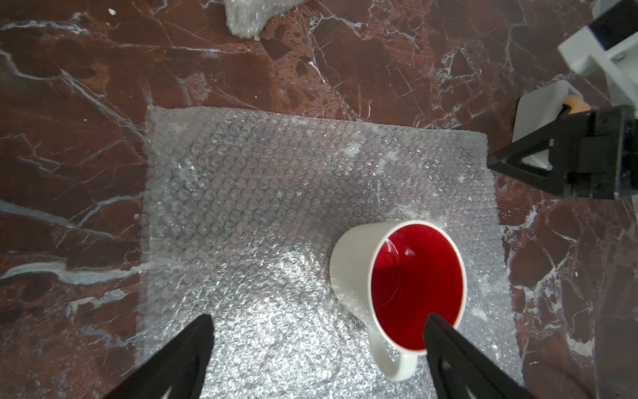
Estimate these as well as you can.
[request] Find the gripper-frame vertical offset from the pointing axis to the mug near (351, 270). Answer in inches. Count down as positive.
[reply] 1.5
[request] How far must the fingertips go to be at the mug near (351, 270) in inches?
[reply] 3.3
